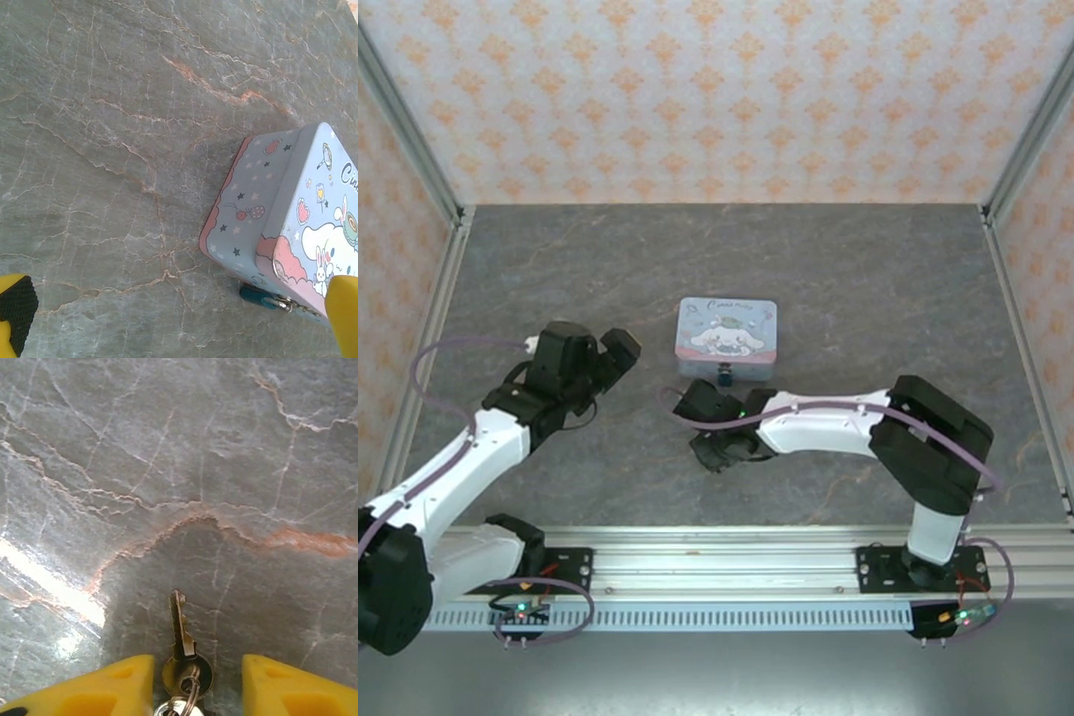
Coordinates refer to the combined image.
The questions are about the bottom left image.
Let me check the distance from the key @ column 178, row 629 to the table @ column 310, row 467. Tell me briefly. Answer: Looks like 5.5 centimetres.
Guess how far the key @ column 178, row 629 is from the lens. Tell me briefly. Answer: Depth: 9.2 centimetres.
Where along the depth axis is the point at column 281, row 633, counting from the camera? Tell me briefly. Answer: Roughly 9.0 centimetres.
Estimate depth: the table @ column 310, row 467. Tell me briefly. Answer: 8.6 centimetres from the camera.
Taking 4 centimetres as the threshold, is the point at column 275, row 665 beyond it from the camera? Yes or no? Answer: yes
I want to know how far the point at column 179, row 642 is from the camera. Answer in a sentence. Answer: The depth is 9.2 centimetres.
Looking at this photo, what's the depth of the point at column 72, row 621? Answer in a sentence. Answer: Its depth is about 9.5 centimetres.
